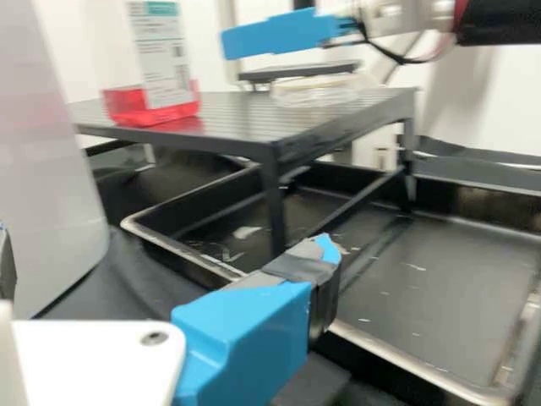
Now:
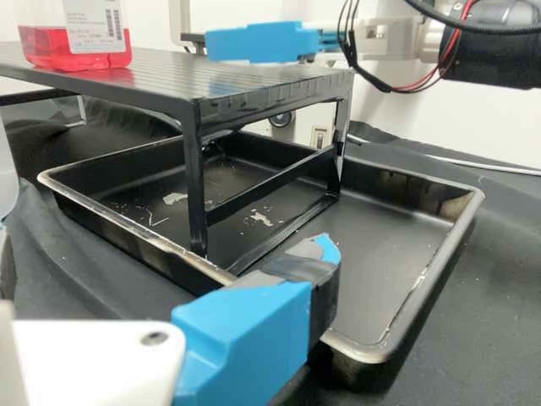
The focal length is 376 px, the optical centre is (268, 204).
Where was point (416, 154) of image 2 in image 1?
[490, 163]
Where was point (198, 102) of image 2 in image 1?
[276, 144]
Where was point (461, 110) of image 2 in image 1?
[536, 111]
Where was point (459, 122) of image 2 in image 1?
[534, 124]
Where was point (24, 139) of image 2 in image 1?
[106, 187]
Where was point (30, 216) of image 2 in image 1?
[120, 262]
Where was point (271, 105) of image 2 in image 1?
[341, 135]
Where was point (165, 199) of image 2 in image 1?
[236, 233]
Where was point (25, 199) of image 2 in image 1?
[115, 244]
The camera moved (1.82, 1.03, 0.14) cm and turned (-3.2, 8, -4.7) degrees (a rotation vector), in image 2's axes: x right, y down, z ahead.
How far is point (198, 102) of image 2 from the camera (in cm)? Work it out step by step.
Same point in image 1: (276, 144)
Lens distortion: small
Without the rotation = (276, 144) rotated by (3.2, -8, 4.7) degrees = (229, 121)
Parallax in x = 229 − 198 = 31 px
Pixels from centre = 229 − 268 = -39 px
Depth = (focal length × move right − pixels from centre × move ahead) ÷ parallax = (376 × 1.82 − (-39) × 0.14) ÷ 31 = (684.32 − (-5.46)) ÷ 31 = 689.78 ÷ 31 = 22.3 cm
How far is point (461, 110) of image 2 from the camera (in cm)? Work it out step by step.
Same point in image 1: (536, 111)
Lens distortion: too large to triangulate
Depth ≈ 64.5 cm
